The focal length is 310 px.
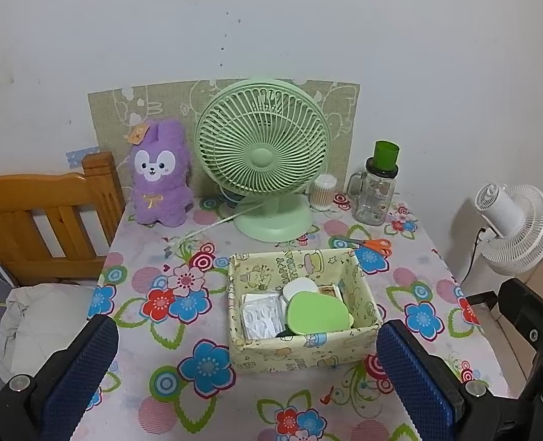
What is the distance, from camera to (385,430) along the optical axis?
34.0 centimetres

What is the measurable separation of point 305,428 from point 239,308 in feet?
0.67

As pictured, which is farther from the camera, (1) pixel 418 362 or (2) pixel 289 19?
(2) pixel 289 19

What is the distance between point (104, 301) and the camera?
1.598 ft

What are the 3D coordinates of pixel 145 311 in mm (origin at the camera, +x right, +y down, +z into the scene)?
(-211, 154, 480)

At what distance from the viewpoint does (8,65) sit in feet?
1.47

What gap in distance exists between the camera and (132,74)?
54.7cm

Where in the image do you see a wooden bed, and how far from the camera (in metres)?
[8,224], 0.660 metres

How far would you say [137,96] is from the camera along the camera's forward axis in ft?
1.90

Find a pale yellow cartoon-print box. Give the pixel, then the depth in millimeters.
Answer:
[366, 295], 419 millimeters

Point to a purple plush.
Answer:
[158, 175]

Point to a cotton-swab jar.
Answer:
(323,191)

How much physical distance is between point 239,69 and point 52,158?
49.7 cm

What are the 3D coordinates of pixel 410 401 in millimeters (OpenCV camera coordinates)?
(45, 56, 79)

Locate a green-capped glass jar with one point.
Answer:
(376,191)

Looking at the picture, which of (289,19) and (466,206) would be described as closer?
(289,19)

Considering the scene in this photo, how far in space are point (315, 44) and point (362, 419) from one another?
671mm

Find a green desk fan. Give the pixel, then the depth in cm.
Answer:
[263, 158], 46.9 cm

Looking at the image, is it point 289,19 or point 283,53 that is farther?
point 283,53

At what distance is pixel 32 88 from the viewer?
19.70 inches

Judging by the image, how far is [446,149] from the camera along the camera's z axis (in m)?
0.77

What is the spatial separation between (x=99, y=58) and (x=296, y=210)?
1.771ft

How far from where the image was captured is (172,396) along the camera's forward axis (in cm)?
37.1
